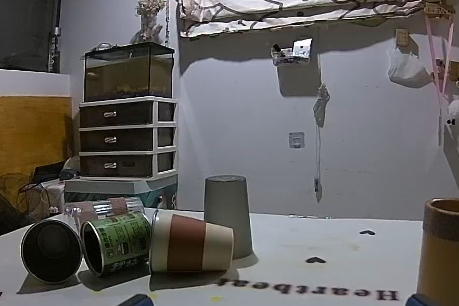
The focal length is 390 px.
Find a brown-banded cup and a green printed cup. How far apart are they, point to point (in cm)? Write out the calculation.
Brown-banded cup: pixel (191, 242), depth: about 46.9 cm
Green printed cup: pixel (116, 244), depth: about 45.8 cm
Gap in the image plane: about 9.9 cm
Depth gap = 46.9 - 45.8 = 1.1 cm
Straight-line distance = sqrt(gap in the image plane^2 + depth gap^2) = sqrt(9.9^2 + 1.1^2) = 10.0 cm
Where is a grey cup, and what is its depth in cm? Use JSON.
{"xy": [229, 215], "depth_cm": 55.3}
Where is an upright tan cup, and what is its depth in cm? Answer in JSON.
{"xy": [457, 257], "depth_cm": 32.1}
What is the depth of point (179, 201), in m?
1.509
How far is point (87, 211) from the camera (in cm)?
54.7
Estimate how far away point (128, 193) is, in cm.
123.0
